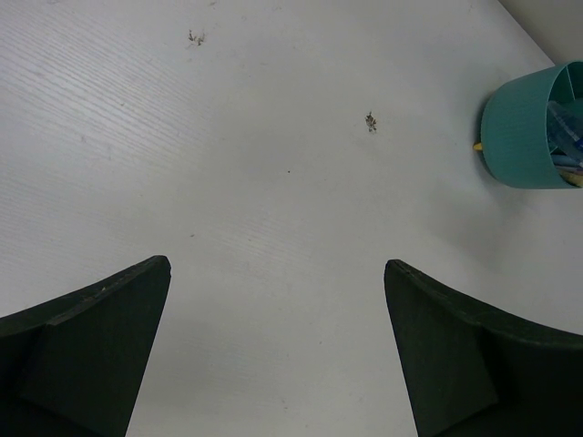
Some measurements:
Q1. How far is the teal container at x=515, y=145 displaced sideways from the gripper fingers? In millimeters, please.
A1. 272 right

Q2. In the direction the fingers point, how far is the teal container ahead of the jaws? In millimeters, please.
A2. 255

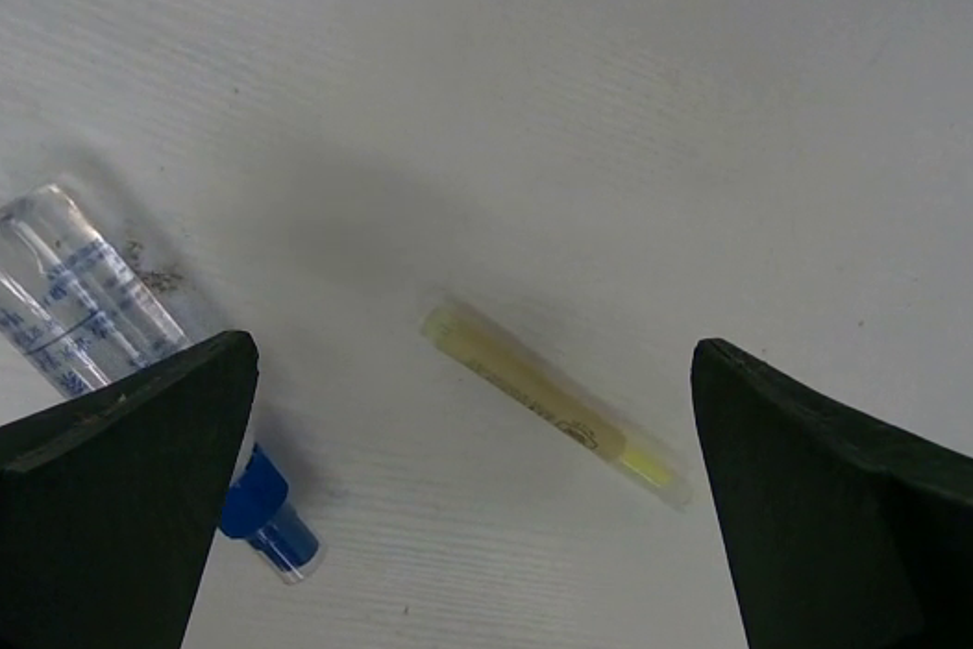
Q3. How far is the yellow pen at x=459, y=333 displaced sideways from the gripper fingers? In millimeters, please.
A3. 6 left

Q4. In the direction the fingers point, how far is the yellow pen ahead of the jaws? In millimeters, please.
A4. 44

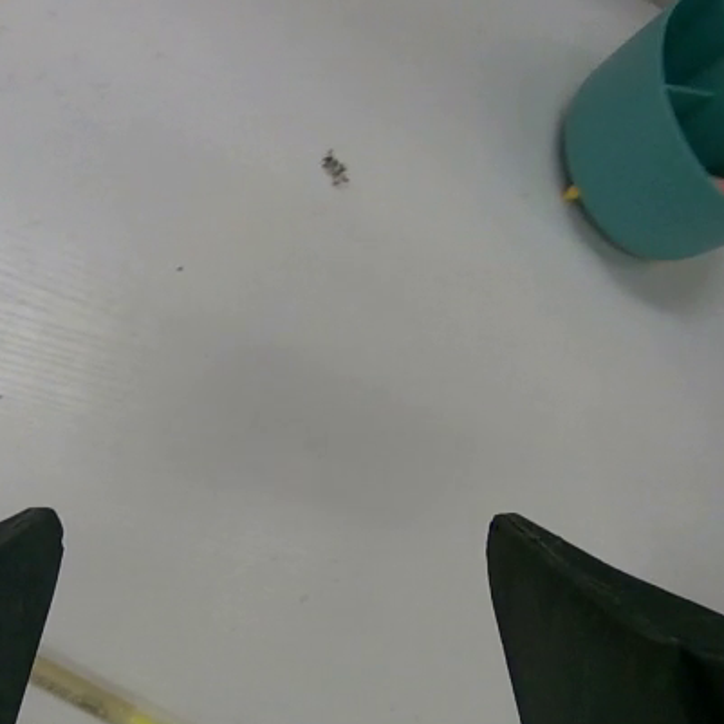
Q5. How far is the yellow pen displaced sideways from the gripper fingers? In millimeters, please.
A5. 101 left

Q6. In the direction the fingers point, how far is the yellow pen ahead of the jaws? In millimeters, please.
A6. 36

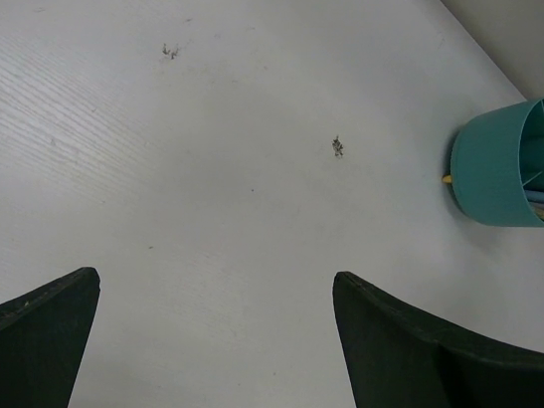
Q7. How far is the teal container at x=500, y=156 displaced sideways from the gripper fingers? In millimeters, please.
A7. 301 right

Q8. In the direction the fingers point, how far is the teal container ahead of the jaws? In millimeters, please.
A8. 249

